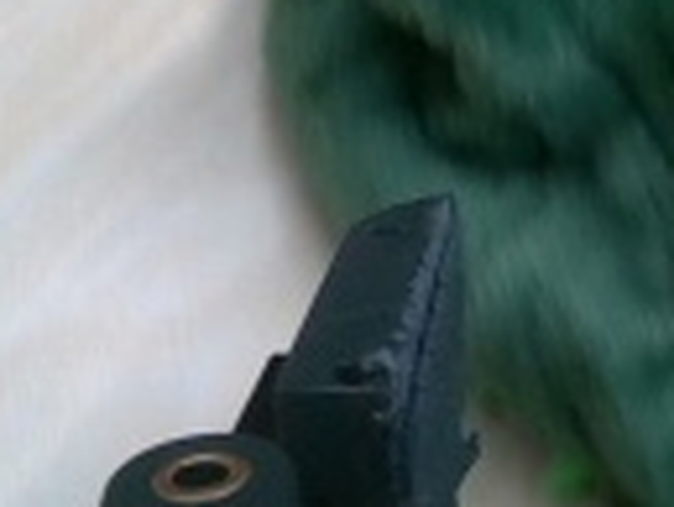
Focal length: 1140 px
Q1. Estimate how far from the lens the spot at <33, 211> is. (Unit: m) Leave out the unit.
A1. 0.20

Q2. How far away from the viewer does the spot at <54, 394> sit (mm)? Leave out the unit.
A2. 183

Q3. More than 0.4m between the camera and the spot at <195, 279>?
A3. No

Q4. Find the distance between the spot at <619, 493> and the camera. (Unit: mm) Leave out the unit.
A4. 183

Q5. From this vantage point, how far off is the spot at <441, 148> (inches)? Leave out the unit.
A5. 7

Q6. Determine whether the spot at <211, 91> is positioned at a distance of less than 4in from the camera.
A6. No

